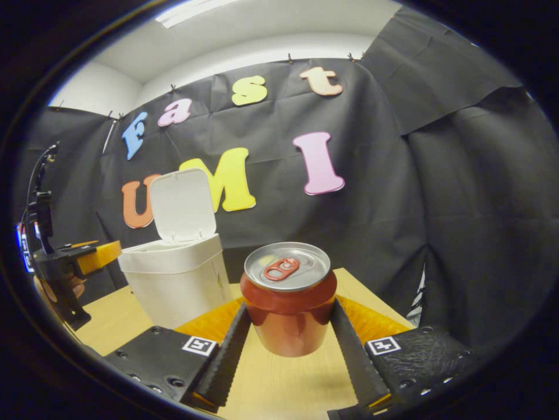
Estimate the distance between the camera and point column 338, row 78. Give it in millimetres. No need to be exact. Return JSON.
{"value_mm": 725}
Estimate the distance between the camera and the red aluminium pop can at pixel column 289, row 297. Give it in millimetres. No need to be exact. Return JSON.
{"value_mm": 93}
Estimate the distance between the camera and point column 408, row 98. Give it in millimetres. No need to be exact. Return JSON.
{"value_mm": 505}
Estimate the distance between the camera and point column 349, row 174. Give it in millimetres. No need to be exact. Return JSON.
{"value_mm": 720}
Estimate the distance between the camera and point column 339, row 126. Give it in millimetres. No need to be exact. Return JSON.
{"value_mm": 718}
